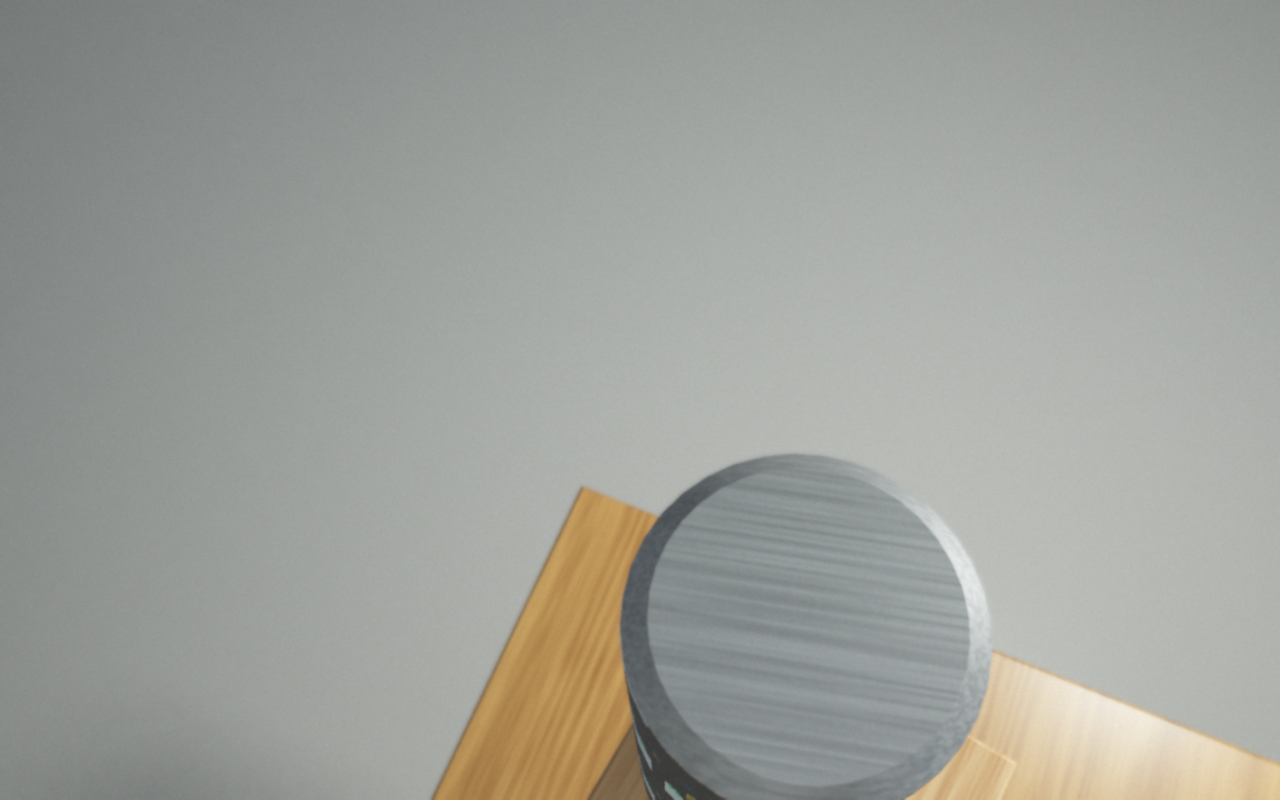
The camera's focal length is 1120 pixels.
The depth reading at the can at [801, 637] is 15.6 cm.
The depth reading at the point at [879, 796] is 14.9 cm.
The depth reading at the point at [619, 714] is 54.8 cm.
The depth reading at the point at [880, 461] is 125.9 cm.
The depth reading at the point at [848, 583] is 15.9 cm.
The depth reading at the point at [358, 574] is 121.6 cm.
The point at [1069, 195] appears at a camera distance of 140.7 cm.
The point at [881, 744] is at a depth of 14.9 cm.
